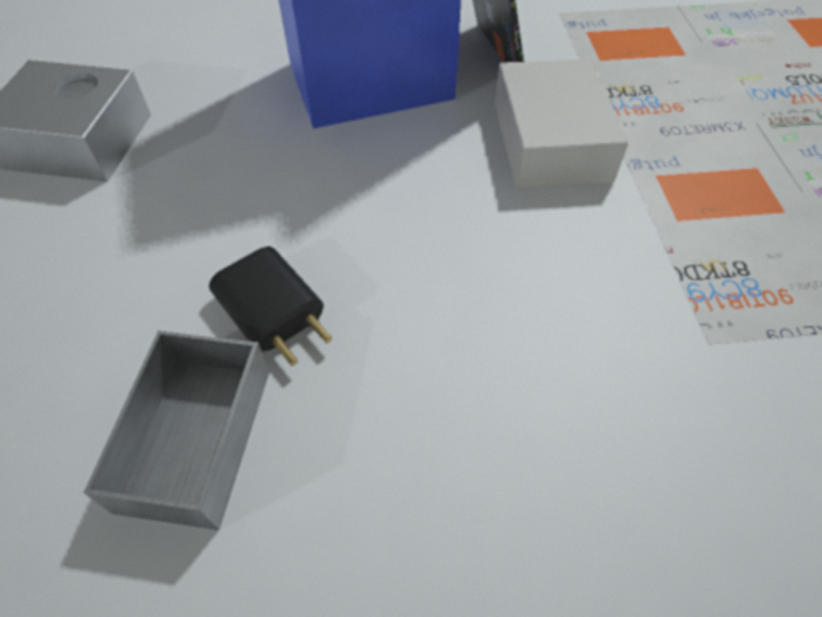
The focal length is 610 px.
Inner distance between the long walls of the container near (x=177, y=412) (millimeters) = 42
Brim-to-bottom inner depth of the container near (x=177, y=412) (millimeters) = 25
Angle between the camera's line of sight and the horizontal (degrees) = 55
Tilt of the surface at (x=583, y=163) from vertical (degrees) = 0
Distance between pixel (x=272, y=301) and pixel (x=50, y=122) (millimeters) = 176
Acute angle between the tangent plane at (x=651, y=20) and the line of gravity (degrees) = 90
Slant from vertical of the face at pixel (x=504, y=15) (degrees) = 16
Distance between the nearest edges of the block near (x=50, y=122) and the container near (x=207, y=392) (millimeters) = 139
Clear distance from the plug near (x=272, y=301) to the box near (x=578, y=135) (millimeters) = 135
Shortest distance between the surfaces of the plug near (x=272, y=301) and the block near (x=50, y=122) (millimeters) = 115
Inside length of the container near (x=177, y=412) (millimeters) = 69
